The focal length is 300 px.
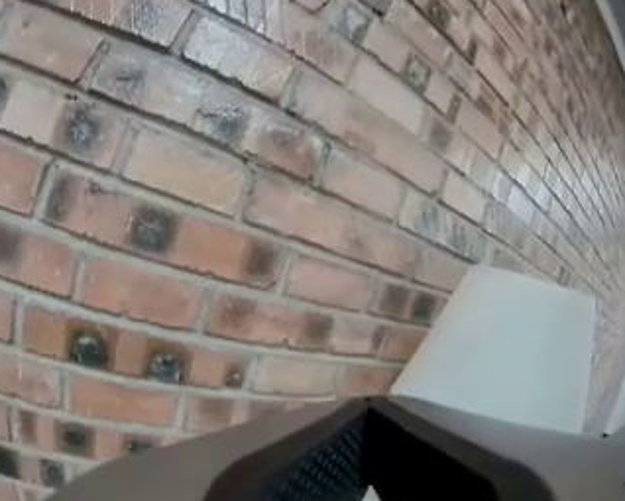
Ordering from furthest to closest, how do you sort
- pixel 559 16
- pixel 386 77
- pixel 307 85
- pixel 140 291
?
1. pixel 559 16
2. pixel 386 77
3. pixel 307 85
4. pixel 140 291

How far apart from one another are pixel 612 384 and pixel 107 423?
9.673 ft

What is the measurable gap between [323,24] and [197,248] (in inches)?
10.91

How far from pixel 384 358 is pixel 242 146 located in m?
0.33

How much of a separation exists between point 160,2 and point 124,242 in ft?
0.74

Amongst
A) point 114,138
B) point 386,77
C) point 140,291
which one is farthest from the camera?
point 386,77

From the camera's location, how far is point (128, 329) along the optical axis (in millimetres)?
263

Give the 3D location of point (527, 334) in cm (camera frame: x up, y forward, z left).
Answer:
(-7.2, 20.3, -17.7)

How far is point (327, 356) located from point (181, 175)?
0.26 meters

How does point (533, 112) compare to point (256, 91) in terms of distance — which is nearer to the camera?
point (256, 91)

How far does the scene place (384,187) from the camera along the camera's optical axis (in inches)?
13.92

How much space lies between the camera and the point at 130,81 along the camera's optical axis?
0.23 meters

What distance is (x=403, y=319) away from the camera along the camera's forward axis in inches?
15.81

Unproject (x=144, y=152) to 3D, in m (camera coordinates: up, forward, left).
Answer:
(0.087, 0.247, 0.152)

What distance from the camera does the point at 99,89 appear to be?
0.22m

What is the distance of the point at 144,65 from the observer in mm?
231

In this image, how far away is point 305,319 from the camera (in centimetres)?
33.8

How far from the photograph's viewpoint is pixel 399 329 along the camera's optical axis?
1.317ft

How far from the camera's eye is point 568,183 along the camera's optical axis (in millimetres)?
583

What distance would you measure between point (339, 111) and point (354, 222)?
5.13 inches

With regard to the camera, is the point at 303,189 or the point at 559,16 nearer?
the point at 303,189

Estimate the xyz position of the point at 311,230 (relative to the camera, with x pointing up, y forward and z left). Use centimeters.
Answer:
(2.2, 32.4, 0.1)

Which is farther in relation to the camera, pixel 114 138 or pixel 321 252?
pixel 321 252
